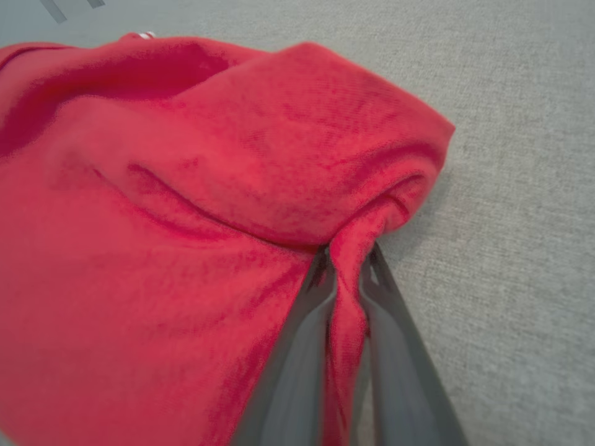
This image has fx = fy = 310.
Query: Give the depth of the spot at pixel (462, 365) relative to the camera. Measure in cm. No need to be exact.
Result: Approx. 8 cm.
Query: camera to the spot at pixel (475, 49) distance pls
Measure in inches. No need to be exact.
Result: Approx. 6 in.
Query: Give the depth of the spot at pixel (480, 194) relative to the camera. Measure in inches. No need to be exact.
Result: Approx. 4 in.
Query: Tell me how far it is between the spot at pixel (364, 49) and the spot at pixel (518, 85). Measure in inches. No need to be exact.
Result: Approx. 4 in.
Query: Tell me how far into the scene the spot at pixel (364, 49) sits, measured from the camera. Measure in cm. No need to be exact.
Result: Approx. 19 cm.
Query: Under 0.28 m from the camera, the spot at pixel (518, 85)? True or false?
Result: True.
